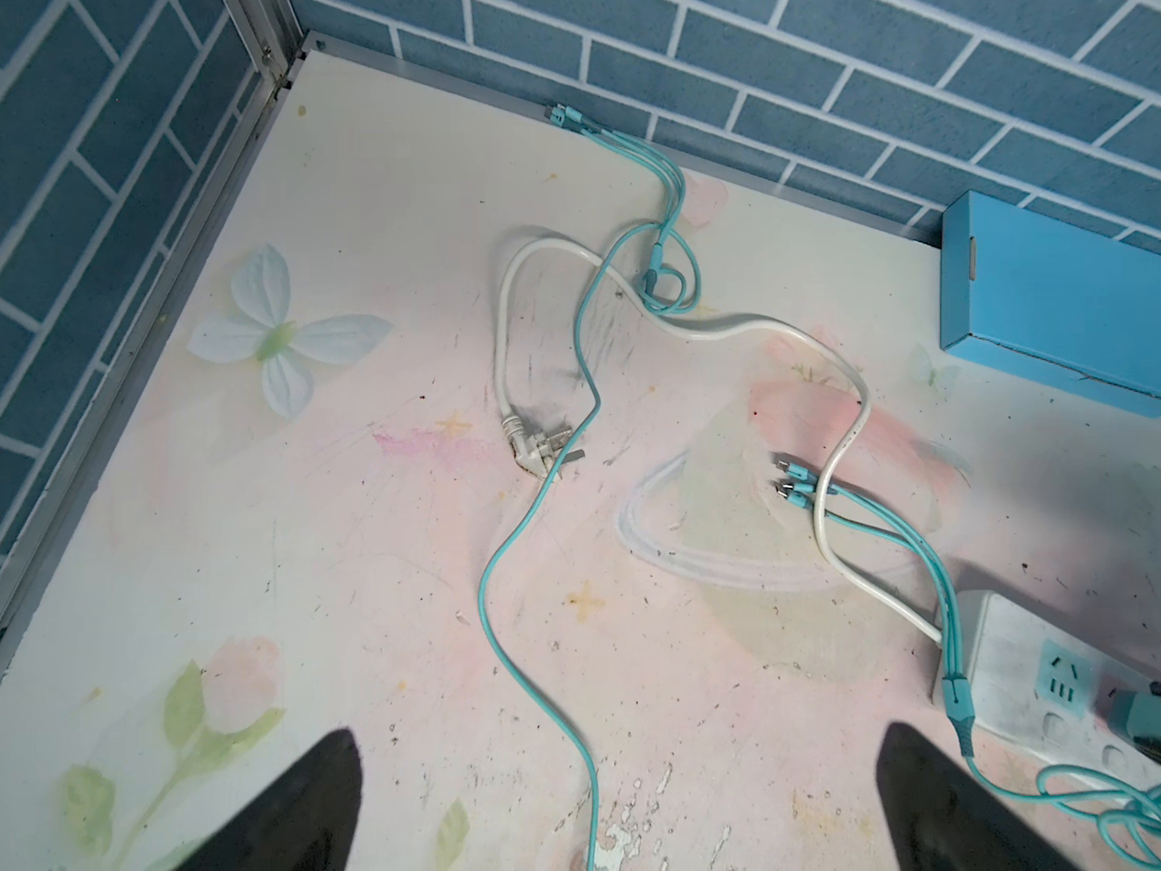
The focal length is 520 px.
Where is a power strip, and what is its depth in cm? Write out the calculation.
Location: (1044, 683)
Opposite edges: (1028, 751), (1088, 644)
Size in the image = sqrt((1088 - 1028)^2 + (751 - 644)^2) = 123 px
Physical size: about 7.7 cm
Distance from the camera = focal length * physical size / size in the image = 520 * 7.7 / 123 = 32.6 cm
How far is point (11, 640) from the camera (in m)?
0.273
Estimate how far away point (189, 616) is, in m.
0.288
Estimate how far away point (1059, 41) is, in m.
0.312
